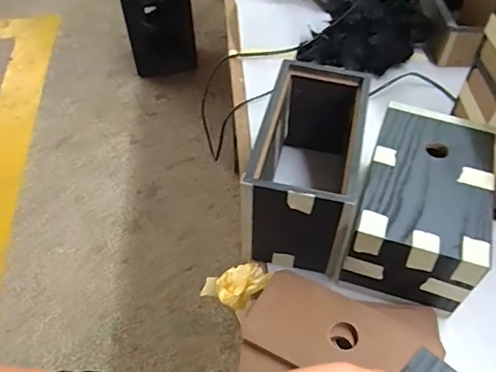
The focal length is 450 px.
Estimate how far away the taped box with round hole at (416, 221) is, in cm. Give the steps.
Edges: (456, 117), (406, 301)
True size ≈ 22.2 cm
Size in the image = sqrt((456 - 406)^2 + (301 - 117)^2) = 191 px
Depth = focal length * true size / size in the image = 450 * 22.2 / 191 = 52.3 cm
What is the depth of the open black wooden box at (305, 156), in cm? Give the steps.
Edges: (327, 66), (282, 267)
True size ≈ 24.7 cm
Size in the image = sqrt((327 - 282)^2 + (267 - 66)^2) = 206 px
Depth = focal length * true size / size in the image = 450 * 24.7 / 206 = 54.0 cm
